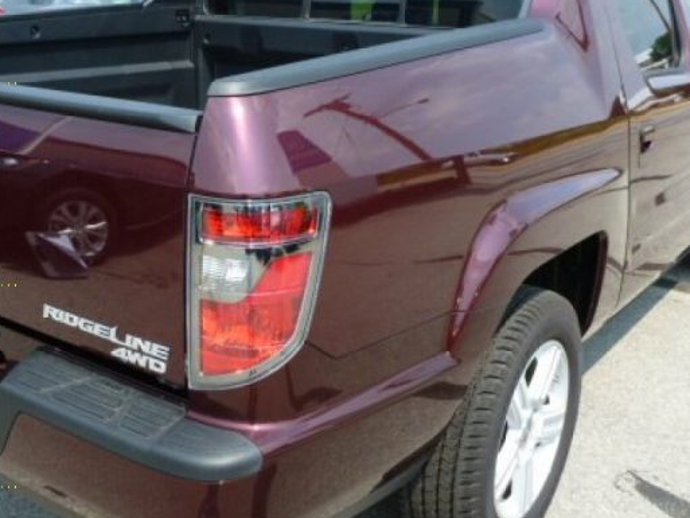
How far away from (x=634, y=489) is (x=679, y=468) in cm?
26

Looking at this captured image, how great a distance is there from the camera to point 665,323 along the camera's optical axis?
15.4ft

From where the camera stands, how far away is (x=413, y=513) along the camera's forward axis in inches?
98.4

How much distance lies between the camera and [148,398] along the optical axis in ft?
6.23

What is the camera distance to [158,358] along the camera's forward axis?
6.12ft

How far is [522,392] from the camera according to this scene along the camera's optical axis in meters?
2.68

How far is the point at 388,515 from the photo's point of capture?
289 centimetres

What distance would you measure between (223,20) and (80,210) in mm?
2147

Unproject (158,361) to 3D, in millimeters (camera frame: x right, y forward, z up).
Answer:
(-400, 1869, -219)

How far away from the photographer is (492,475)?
8.19ft

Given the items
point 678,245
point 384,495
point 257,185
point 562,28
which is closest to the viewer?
point 257,185

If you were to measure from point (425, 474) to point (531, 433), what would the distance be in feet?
1.56

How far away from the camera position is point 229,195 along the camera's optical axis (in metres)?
1.69

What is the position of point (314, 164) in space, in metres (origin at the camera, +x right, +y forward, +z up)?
(-0.06, 1.77, 0.19)

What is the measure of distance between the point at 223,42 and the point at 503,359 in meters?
2.11

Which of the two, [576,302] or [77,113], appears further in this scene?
[576,302]

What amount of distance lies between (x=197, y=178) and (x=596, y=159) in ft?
4.97

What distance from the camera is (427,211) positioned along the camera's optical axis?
6.73ft

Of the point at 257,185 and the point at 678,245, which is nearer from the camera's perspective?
the point at 257,185

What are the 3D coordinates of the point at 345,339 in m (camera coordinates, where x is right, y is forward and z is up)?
(0.00, 1.91, -0.17)

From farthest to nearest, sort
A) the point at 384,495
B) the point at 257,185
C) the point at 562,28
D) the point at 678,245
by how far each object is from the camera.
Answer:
the point at 678,245 > the point at 562,28 > the point at 384,495 > the point at 257,185

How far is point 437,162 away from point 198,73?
7.16 ft

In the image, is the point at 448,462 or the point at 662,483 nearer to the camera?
the point at 448,462
